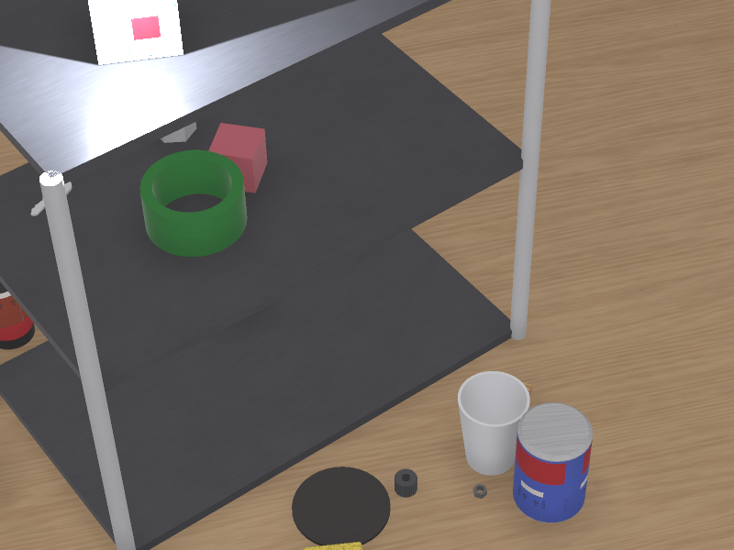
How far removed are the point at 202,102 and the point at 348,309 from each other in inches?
22.64

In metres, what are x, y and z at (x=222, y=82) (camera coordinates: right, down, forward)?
(-0.119, -0.160, 1.423)

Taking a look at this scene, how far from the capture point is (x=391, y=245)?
200.9 cm

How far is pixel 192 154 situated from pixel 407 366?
36.9cm

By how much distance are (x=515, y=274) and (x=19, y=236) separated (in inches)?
20.86

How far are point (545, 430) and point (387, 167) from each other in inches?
12.01

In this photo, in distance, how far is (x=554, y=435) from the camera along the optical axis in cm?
168.5

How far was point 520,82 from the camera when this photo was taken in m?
2.23

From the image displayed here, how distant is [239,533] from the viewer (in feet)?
5.72

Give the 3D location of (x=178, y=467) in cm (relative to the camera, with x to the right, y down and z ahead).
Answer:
(-19.6, 20.0, 178.9)

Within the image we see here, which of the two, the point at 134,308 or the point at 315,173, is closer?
the point at 134,308

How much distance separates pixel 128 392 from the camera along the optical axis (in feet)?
6.10

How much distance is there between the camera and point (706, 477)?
5.852 feet

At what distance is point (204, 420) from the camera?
6.009ft

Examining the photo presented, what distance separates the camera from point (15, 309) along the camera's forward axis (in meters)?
1.88

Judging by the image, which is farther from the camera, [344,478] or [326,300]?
[326,300]

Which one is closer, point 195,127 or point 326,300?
point 195,127
